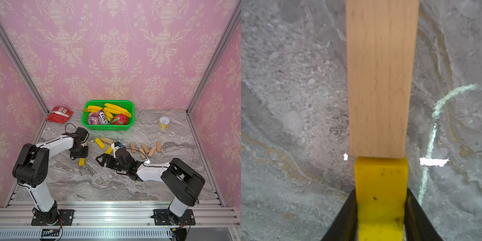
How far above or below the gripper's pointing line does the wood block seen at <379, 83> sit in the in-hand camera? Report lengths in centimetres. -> Jog 7.4cm up.
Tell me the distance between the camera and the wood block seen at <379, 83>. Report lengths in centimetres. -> About 6.1cm from the camera.
